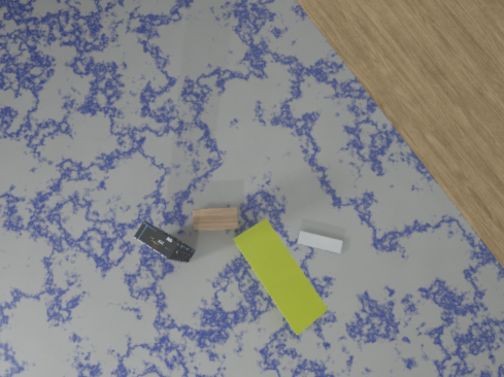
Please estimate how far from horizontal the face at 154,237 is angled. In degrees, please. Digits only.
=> 0
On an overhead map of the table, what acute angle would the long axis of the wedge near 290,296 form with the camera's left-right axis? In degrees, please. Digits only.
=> 56
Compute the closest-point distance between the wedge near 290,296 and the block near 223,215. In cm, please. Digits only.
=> 1
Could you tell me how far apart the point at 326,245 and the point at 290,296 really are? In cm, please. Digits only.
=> 9
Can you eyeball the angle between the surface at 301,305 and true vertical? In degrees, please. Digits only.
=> 67
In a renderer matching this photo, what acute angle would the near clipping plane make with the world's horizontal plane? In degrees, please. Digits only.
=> 11
